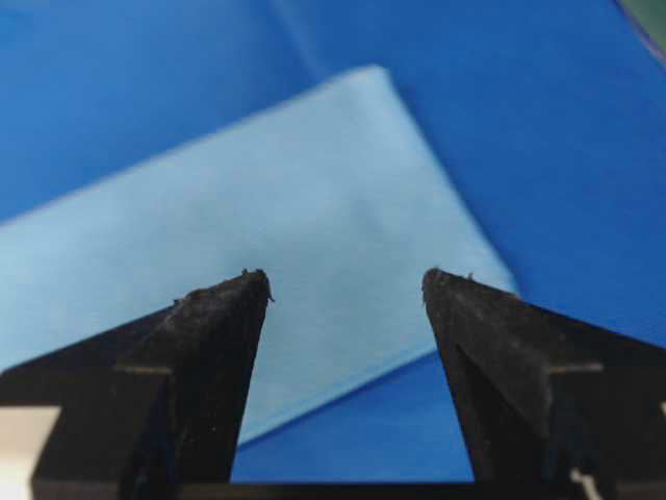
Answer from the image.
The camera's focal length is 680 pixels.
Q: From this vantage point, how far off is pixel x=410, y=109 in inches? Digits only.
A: 14.1
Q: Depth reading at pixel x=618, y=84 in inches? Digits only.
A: 14.1
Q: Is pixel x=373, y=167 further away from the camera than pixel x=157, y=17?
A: No.
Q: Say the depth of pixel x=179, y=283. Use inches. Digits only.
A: 12.6
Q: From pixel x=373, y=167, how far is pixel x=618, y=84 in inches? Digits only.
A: 5.5
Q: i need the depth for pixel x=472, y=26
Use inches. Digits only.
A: 15.1
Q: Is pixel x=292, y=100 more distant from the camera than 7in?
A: Yes.
